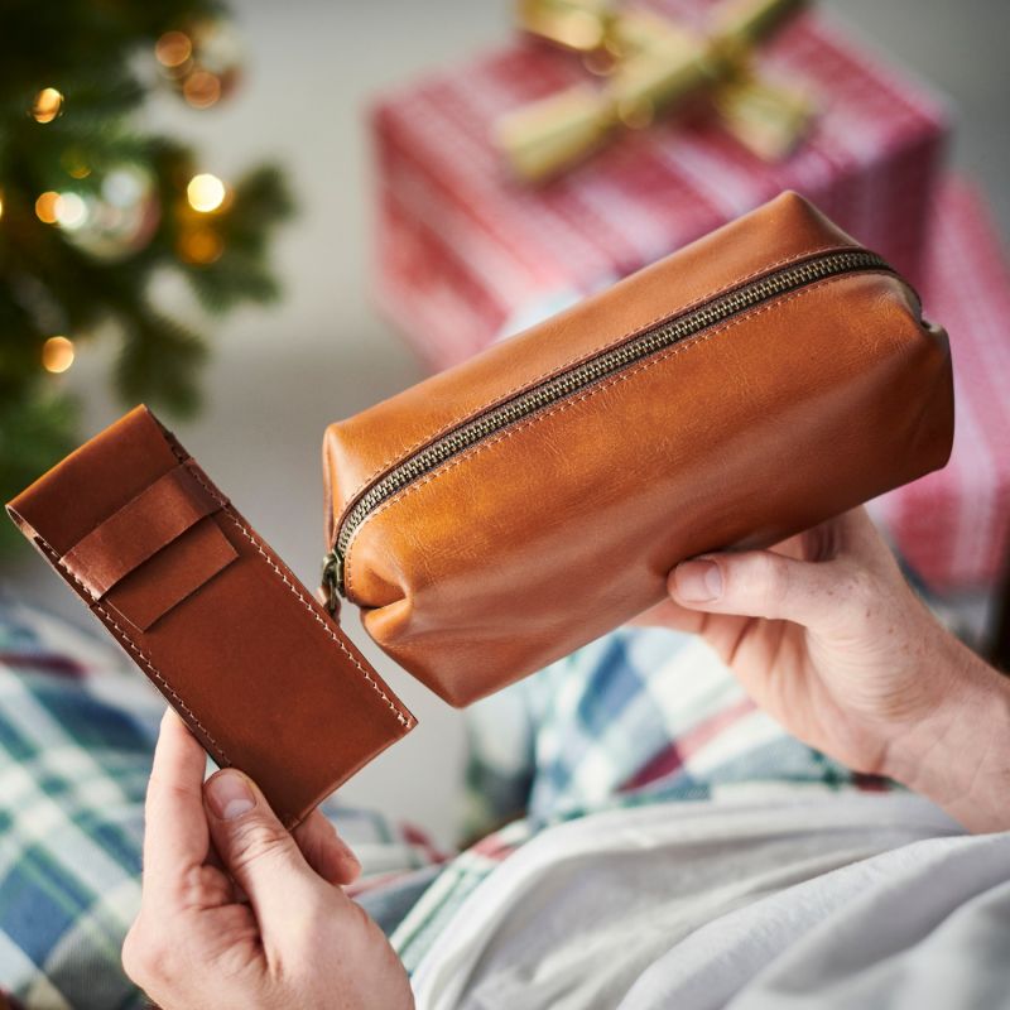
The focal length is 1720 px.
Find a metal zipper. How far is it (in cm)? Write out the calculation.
Location: (586, 380)
Edges: (323, 562), (859, 249)
Size in the image = √((859 − 323)² + (562 − 249)²) = 621 px
Physical size ≈ 21.1 cm
Depth = focal length × physical size / size in the image = 1720 × 21.1 / 621 = 58.4 cm
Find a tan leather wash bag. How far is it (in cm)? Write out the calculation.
Location: (631, 446)
Edges: (328, 592), (914, 304)
Size in the image = √((914 − 328)² + (592 − 304)²) = 653 px
Physical size ≈ 22.2 cm
Depth = focal length × physical size / size in the image = 1720 × 22.2 / 653 = 58.5 cm
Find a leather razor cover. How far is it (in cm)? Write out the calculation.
Location: (212, 615)
Edges: (68, 456), (352, 770)
Size in the image = √((352 − 68)² + (770 − 456)²) = 423 px
Physical size ≈ 14.3 cm
Depth = focal length × physical size / size in the image = 1720 × 14.3 / 423 = 58.1 cm
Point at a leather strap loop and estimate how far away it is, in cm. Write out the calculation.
Location: (139, 530)
Edges: (76, 577), (200, 484)
Size in the image = √((200 − 76)² + (577 − 484)²) = 155 px
Physical size ≈ 5.2 cm
Depth = focal length × physical size / size in the image = 1720 × 5.2 / 155 = 57.7 cm
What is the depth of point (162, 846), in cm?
54.9
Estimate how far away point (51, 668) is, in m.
0.728
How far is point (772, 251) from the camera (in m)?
0.597
